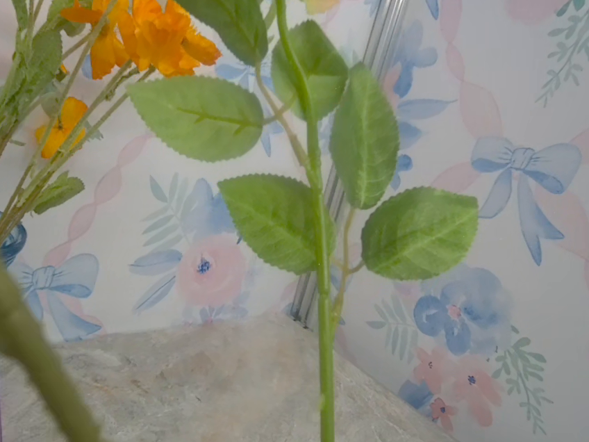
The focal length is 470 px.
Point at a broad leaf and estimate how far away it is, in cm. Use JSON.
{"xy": [417, 235], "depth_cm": 17.1}
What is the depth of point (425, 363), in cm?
77.8
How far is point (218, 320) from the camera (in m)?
0.792
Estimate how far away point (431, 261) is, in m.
0.169
